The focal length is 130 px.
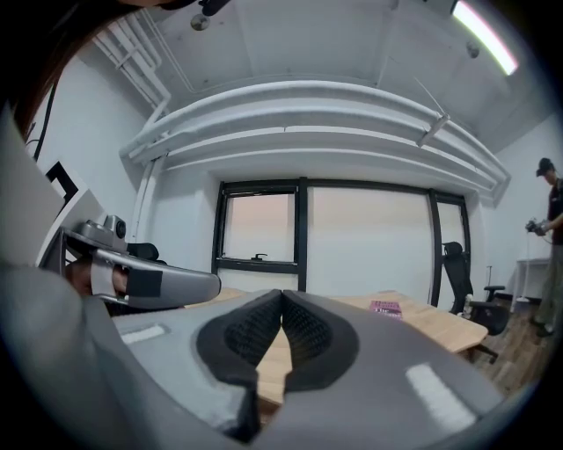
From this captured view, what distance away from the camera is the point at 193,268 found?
1.05m

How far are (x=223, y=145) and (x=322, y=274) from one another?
161.0 centimetres

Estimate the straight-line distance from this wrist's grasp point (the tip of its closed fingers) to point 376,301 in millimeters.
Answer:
868

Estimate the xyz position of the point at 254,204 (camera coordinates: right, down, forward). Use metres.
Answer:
(-0.305, -0.212, 1.420)

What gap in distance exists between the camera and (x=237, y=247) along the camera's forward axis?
54.16 inches

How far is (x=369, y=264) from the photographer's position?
119.3 centimetres

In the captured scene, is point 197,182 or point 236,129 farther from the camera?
point 197,182

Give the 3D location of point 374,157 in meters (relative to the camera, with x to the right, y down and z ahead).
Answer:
(0.859, -0.621, 1.028)

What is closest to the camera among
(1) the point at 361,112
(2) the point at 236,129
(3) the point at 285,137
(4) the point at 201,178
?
(1) the point at 361,112

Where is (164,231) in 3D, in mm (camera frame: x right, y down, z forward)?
(-1270, 84, 1158)

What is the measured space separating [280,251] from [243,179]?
877 millimetres

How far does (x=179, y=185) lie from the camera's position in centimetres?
121.4

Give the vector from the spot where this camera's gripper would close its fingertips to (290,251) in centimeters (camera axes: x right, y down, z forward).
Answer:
(8.8, 22.7, 120.0)

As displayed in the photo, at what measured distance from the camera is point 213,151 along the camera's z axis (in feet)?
3.96

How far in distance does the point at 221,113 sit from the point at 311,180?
1034 millimetres

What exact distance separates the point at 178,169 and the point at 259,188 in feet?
3.36

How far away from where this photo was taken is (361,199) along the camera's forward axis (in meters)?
1.31

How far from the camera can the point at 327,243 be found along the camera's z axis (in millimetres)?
1277

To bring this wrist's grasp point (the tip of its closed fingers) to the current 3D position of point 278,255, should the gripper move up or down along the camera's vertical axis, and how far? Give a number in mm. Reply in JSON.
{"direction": "down", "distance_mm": 265}

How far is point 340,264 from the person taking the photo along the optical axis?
1.23 meters

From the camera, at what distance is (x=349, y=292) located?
1.17 metres

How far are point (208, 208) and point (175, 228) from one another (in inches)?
15.88

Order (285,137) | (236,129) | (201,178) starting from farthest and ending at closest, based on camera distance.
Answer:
(201,178), (285,137), (236,129)

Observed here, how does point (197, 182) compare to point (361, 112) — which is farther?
point (197, 182)

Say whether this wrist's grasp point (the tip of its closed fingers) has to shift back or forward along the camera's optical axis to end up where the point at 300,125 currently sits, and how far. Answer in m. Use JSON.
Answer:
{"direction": "forward", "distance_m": 0.770}

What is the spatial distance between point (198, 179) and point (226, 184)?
0.33 metres

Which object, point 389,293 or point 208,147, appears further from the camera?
point 208,147
